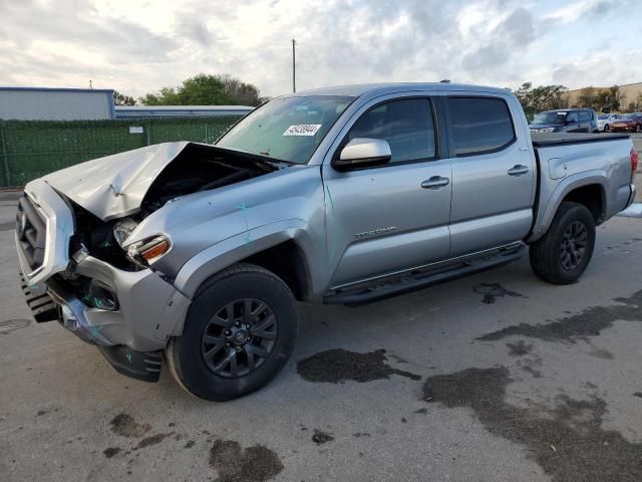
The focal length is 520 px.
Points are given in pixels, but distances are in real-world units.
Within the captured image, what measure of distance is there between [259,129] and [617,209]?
4.04 metres

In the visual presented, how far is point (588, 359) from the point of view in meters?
3.65

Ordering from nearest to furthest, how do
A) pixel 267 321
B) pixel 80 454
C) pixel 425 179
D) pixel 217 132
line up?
pixel 80 454
pixel 267 321
pixel 425 179
pixel 217 132

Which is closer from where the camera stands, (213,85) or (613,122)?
(613,122)

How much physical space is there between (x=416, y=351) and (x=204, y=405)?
158 cm

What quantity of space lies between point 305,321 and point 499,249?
6.16ft

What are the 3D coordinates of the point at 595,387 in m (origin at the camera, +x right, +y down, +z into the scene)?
(1.74, 0.93, 3.28)

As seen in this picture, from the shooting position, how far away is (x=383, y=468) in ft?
8.32

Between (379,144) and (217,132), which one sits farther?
(217,132)

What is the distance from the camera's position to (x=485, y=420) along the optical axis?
9.59 feet

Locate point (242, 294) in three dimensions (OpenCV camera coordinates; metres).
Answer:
(-0.46, 0.31, 3.01)

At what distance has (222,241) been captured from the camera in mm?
2861

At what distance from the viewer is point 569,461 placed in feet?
8.45

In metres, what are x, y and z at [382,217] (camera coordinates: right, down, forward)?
(0.43, -0.17, 3.64)

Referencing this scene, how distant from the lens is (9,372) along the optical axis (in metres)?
3.50

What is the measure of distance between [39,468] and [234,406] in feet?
3.41

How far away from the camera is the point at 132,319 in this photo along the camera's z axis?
8.87ft

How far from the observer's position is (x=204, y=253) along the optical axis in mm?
2793

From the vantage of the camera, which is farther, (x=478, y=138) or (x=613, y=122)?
(x=613, y=122)

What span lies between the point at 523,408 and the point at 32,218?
3174mm

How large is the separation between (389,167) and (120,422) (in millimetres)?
2386

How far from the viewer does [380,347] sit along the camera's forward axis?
12.7 feet

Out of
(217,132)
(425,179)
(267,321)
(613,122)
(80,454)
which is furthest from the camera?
(613,122)
